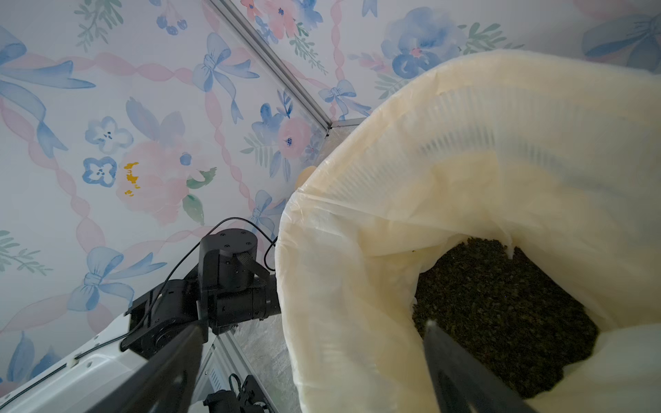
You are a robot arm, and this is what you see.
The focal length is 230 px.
Is the tea leaves at column 501, row 314 positioned to the left or right of the gripper in this frame? right
would 0.098 m of forward travel leave the gripper short of the tea leaves at column 501, row 314
Yes or no? yes
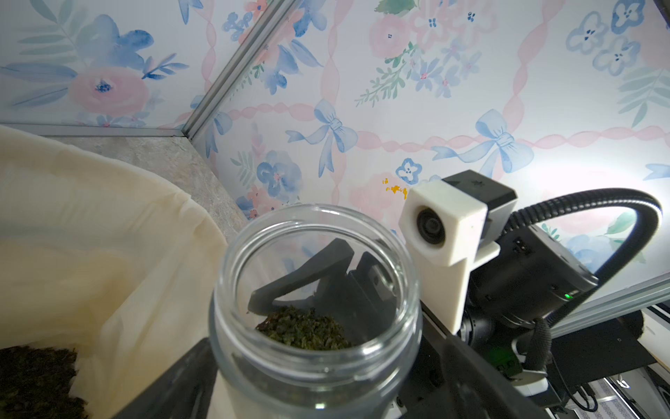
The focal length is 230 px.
Is the bin at column 108, row 236 positioned to the left or right of the gripper in this frame? left
would 0.22 m of forward travel leave the gripper short of the bin at column 108, row 236
Yes or no? no
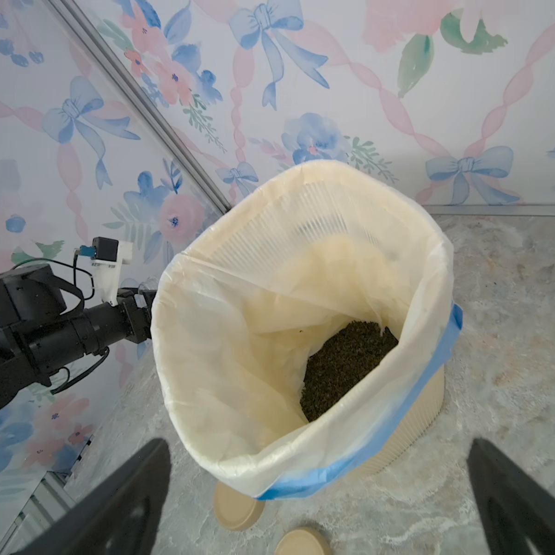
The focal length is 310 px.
Is the moldy tea leaves at column 346, row 366 positioned to the left or right of the gripper in this frame? right
would 0.6 m of forward travel leave the gripper short of the moldy tea leaves at column 346, row 366
Yes or no? no
